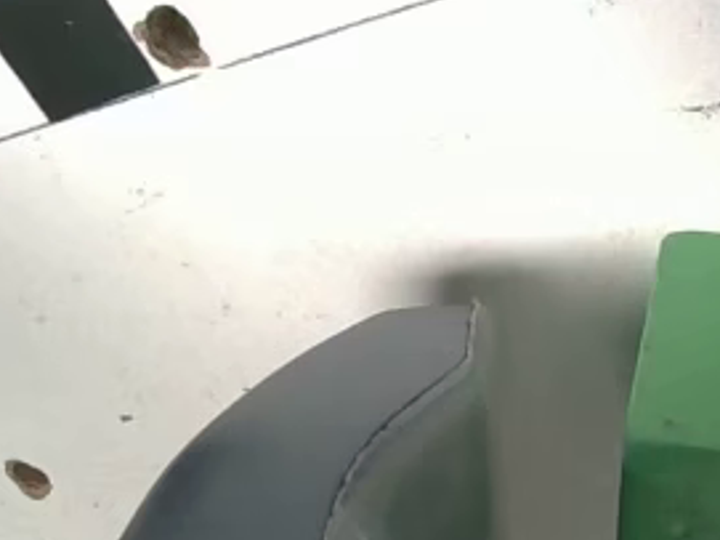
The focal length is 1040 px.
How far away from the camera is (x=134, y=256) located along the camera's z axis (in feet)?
0.535

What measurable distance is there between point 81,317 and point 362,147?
0.205ft

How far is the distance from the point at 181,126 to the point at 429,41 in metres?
0.038

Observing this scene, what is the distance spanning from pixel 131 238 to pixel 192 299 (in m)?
0.013

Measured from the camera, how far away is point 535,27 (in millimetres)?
122

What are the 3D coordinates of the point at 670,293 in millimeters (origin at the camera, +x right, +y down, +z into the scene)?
(37, 3, 120)

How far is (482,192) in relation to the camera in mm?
137

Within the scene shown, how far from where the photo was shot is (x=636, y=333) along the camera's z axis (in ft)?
0.463

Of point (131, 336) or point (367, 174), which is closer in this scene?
point (367, 174)

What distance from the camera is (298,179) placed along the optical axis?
0.477 ft

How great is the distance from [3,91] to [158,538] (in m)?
0.087

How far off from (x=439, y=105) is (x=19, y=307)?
0.276ft

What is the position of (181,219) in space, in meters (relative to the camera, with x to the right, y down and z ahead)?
(-0.025, -0.007, 0.156)

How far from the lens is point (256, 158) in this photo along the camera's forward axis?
5.74 inches

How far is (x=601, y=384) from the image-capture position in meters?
0.148

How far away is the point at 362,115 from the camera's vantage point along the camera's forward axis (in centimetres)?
13.7

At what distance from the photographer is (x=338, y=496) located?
0.286 feet

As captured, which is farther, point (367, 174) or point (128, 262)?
point (128, 262)

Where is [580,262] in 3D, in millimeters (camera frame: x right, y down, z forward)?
(30, -1, 138)
